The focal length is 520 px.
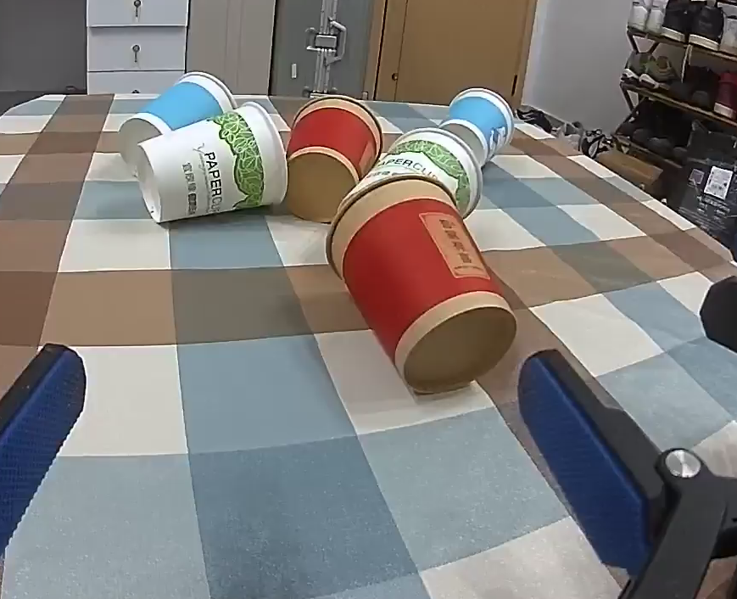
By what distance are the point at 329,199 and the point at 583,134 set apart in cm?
247.1

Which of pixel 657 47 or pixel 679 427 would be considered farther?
pixel 657 47

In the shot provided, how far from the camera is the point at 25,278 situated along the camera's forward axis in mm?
267

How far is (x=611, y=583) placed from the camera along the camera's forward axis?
0.555ft

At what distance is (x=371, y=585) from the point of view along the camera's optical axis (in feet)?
0.544

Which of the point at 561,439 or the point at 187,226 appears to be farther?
the point at 187,226

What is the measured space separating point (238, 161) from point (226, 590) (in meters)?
0.271

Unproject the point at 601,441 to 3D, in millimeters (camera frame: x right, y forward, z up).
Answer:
(41, 83, -26)

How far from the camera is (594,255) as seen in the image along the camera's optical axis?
405 mm

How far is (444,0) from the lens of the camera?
7.635ft

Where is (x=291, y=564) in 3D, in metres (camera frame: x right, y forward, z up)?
(-0.024, 0.168, -0.096)

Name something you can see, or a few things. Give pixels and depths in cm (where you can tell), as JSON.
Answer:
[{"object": "shoe rack", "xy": [709, 40], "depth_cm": 155.6}, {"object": "red cup", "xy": [421, 290]}, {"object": "checked tablecloth", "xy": [230, 481], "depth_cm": 19.3}]

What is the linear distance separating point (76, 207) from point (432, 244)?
0.894 feet

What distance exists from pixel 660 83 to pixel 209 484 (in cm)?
241.2

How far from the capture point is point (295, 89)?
5.705 ft

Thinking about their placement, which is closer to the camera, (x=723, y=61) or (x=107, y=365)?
(x=107, y=365)

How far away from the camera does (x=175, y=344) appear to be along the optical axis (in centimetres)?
25.4

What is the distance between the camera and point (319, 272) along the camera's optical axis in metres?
0.332
